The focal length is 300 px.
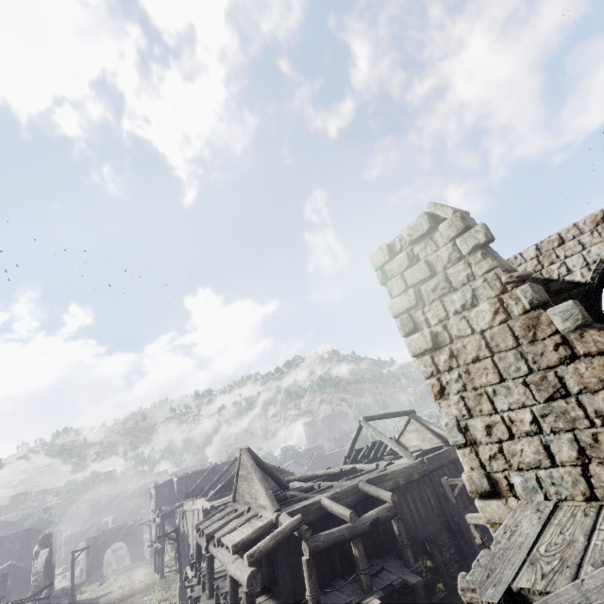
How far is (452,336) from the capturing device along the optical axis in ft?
17.7

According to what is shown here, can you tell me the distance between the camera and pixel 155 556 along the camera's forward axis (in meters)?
33.1

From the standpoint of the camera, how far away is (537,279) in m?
9.01

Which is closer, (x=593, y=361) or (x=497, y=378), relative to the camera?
(x=593, y=361)

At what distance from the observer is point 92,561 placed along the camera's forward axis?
143 ft

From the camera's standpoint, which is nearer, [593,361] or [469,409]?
[593,361]

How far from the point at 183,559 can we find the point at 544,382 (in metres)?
39.5

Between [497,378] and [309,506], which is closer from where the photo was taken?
[497,378]

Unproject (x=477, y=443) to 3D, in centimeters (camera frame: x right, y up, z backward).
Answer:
(291, -235, -502)

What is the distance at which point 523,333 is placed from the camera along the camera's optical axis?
4594mm

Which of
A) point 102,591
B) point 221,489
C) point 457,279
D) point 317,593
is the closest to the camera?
point 457,279

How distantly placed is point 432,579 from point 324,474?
8.33 metres

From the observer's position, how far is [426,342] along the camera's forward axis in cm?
571

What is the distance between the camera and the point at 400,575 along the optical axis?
12328 millimetres

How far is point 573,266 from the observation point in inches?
331

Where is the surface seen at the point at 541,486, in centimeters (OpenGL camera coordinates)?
(345, -266, -435)

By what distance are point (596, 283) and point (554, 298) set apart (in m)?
0.96

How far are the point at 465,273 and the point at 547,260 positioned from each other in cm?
565

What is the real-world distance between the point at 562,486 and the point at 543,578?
1.86 m

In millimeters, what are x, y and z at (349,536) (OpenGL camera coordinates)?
(1938, -9537, -12281)

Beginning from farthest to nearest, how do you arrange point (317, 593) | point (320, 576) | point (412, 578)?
point (320, 576), point (412, 578), point (317, 593)

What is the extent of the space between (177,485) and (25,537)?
76.7 feet

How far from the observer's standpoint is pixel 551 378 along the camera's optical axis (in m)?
4.31
